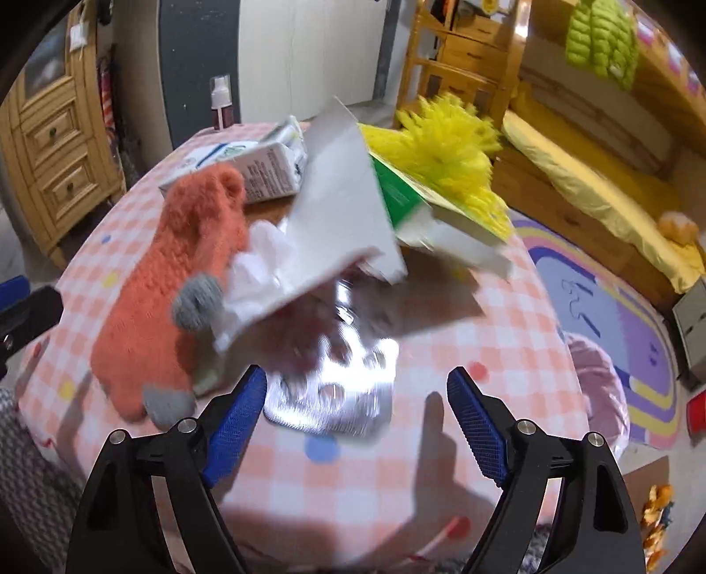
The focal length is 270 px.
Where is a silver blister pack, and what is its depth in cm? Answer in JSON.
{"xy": [342, 391], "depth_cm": 12.0}
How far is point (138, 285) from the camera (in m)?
0.112
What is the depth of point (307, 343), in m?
0.134
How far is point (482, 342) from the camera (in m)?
0.145
